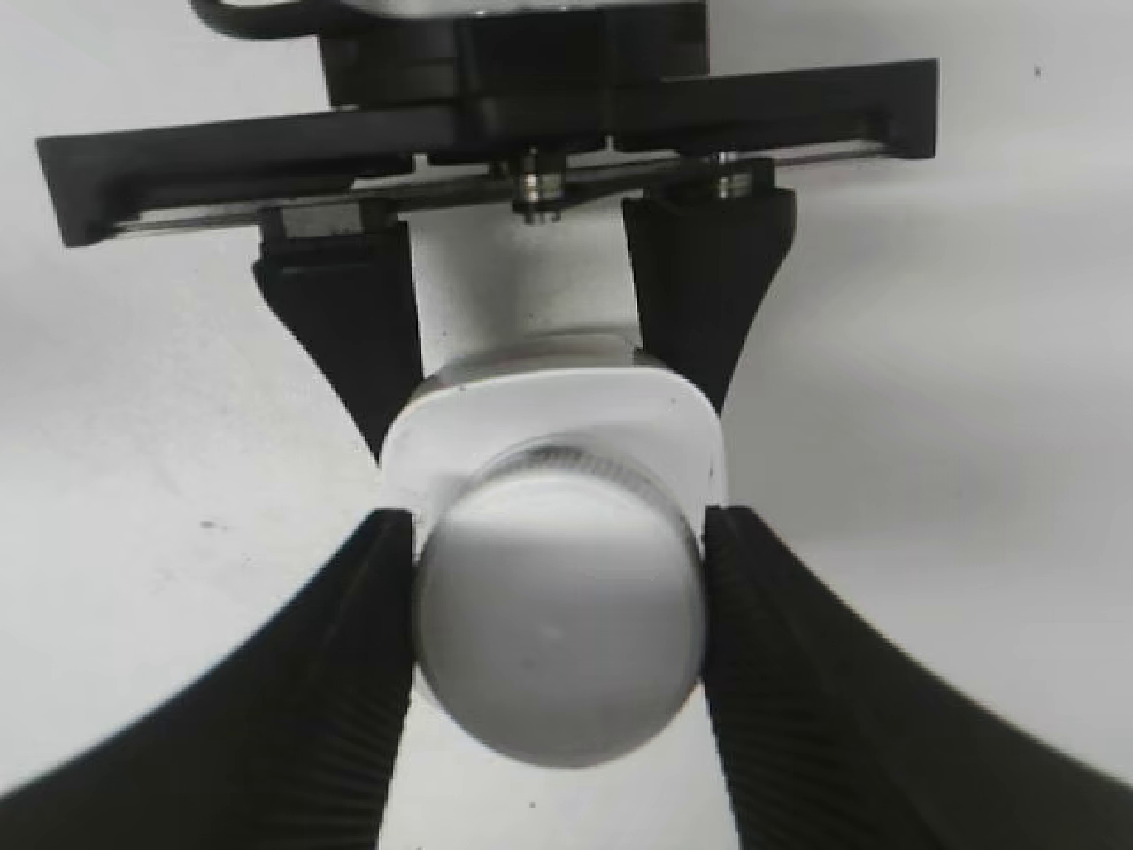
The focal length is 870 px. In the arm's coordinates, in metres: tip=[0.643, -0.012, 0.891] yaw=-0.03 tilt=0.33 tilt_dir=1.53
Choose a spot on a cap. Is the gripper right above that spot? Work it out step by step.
Cap: at (558, 624)
Going straight down, the gripper lands at: (561, 574)
Offset right in the image: about -0.001 m
Offset up in the image: about -0.001 m
Image right, in the arm's axes = (cos(yaw), sin(yaw)) = (cos(-0.03), sin(-0.03)) = (1.000, -0.030)
Image up, in the arm's axes = (-sin(yaw), cos(yaw)) = (0.030, 1.000)
Move = offset right * image right + offset up * image up = -0.001 * (1.000, -0.030) + (-0.001) * (0.030, 1.000) = (-0.001, -0.001) m
Goal = tip + move = (0.643, -0.012) + (-0.001, -0.001) = (0.642, -0.013) m
Distance to move = sqrt((-0.001)^2 + (-0.001)^2) = 0.001 m
Lined up (within 0.02 m)? 0.001 < 0.02, so yes
